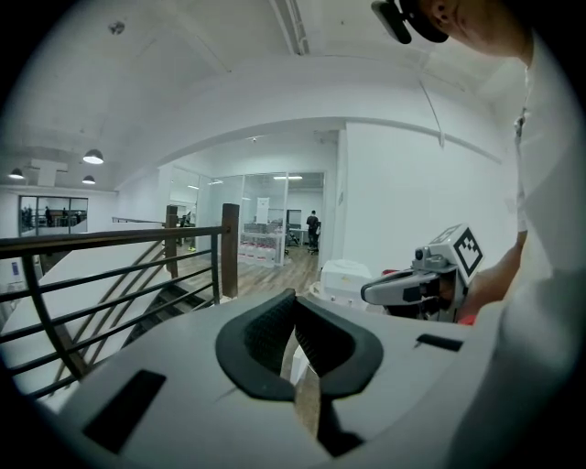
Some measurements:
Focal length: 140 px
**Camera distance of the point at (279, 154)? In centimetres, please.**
It's about 327.1 cm away.

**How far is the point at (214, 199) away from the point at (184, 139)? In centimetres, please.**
Roughly 242.1 cm in a straight line.

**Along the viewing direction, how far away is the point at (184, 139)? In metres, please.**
That's 1.575 m.

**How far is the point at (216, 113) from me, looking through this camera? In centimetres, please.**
About 140.1 cm.

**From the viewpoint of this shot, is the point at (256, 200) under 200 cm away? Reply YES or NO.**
NO.

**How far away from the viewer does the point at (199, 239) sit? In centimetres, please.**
I'd estimate 360.7 cm.

